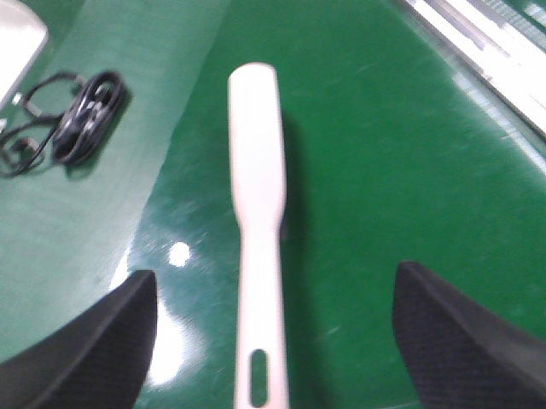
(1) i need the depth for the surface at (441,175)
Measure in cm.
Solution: 36.3cm or so.
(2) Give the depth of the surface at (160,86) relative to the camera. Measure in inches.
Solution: Approximately 16.4in.
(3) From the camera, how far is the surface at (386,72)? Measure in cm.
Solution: Looks like 42.4cm.
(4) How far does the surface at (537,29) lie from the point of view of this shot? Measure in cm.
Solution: I'd say 45.7cm.
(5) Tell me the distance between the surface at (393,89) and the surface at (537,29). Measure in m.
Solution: Just about 0.190m.
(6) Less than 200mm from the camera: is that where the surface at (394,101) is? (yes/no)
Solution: no
